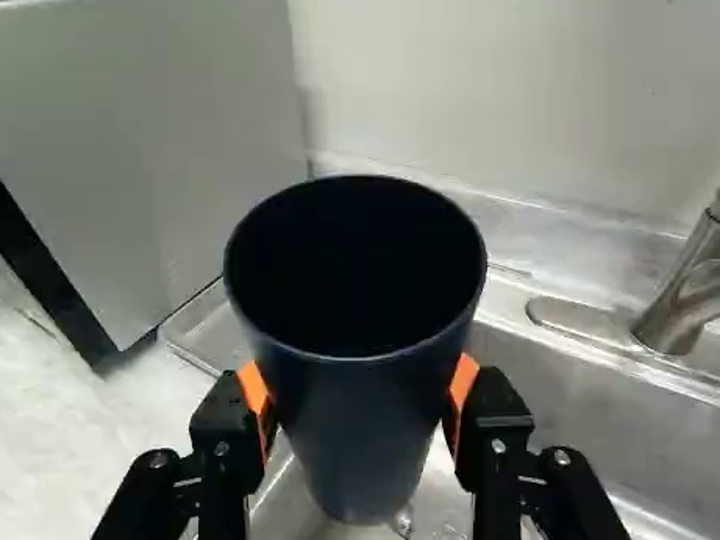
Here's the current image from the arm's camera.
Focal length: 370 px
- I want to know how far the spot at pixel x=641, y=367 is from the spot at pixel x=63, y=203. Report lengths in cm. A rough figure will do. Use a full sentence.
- The 3D distance between the spot at pixel x=641, y=367 and the spot at pixel x=63, y=203 comes to 55 centimeters.
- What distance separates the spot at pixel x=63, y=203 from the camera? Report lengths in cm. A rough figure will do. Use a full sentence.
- The distance between the lens and the spot at pixel x=63, y=203 is 29 centimeters.
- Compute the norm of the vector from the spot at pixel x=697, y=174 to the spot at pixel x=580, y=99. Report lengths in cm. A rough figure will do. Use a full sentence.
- The real-world distance between the spot at pixel x=697, y=174 and the spot at pixel x=580, y=99 is approximately 14 centimeters.
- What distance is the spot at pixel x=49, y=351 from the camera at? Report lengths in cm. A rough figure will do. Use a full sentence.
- Along the camera's viewing axis, the spot at pixel x=49, y=351 is 41 centimeters out.
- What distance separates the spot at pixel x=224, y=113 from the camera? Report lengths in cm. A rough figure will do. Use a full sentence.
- The spot at pixel x=224, y=113 is at a depth of 41 centimeters.
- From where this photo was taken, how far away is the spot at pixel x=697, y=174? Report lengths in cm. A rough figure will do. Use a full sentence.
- The depth of the spot at pixel x=697, y=174 is 39 centimeters.
